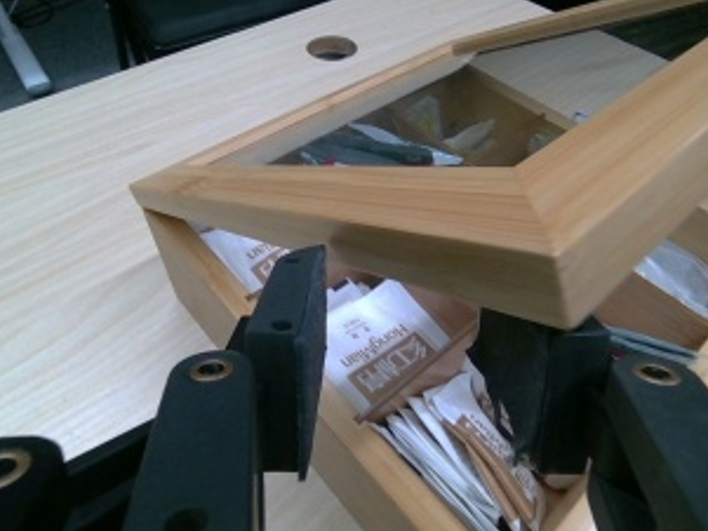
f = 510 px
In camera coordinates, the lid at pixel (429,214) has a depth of 0.088m.
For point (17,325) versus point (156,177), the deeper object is point (17,325).
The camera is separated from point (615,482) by 0.069m.
